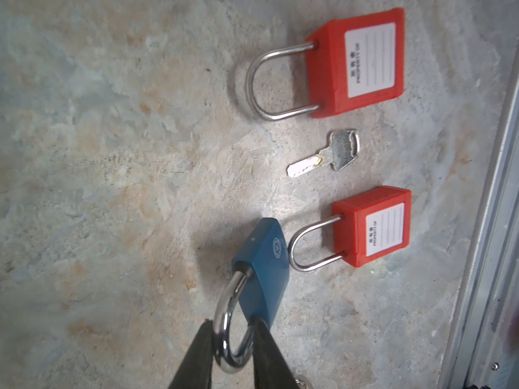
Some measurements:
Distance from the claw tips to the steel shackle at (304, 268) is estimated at 7.1cm.
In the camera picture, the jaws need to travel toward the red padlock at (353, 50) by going up.
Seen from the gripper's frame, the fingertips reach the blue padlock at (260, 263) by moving 1.4cm right, 1.9cm up and 1.9cm forward.
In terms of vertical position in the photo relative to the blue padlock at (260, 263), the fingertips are further down.
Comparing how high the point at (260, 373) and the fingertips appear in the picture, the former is lower.
